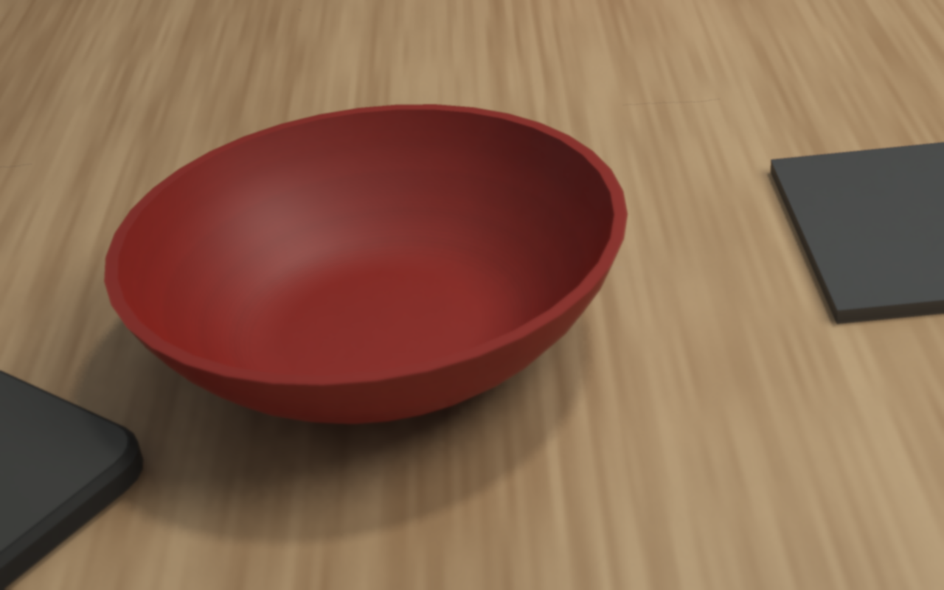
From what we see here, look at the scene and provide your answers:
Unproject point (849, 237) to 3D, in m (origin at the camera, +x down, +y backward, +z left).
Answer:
(-0.014, -0.355, -0.093)

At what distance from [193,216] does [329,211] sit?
0.04m

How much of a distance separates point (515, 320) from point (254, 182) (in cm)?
7.9

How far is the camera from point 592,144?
1.362ft

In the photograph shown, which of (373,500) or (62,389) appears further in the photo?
(62,389)

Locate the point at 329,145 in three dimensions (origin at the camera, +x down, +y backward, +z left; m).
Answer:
(-0.039, -0.373, 0.037)

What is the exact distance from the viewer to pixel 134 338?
0.35 meters

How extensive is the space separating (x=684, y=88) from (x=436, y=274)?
0.12 m

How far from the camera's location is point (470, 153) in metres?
0.37

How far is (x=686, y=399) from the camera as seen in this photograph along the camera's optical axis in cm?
31.6

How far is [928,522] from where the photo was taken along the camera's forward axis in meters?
0.28

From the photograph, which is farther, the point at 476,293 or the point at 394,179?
the point at 394,179

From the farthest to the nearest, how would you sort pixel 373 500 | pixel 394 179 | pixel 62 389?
pixel 394 179 > pixel 62 389 > pixel 373 500

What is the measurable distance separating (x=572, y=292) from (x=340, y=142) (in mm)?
103

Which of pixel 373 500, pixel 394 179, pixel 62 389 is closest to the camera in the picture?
pixel 373 500

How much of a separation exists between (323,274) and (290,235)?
0.046 ft

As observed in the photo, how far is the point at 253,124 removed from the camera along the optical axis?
0.45 meters

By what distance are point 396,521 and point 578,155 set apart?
0.10 m

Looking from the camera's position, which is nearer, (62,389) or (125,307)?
(125,307)

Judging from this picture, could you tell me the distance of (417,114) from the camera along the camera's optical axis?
0.37 m

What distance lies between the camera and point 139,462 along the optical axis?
308mm

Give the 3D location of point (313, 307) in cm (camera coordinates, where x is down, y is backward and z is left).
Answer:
(0.3, -35.2, 3.9)

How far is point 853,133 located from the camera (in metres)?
0.41
